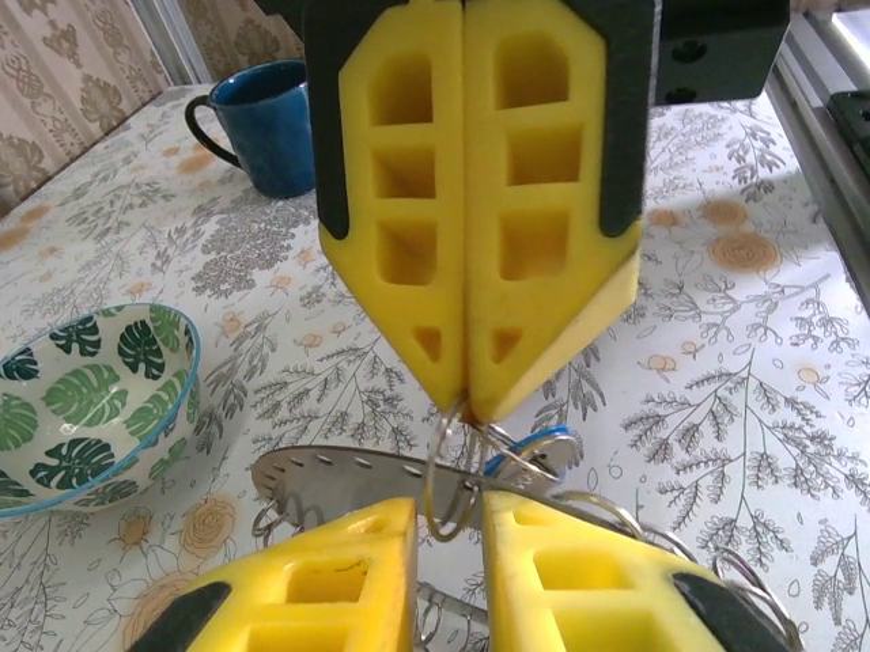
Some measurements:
Hooking the blue mug and towing it rightward across the picture would take it which way, toward the centre or away from the centre? Answer in JSON. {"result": "toward the centre"}
Pushing the blue mug from its left side in the image, would it travel toward the edge or the middle of the photo? Answer in JSON. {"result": "the middle"}
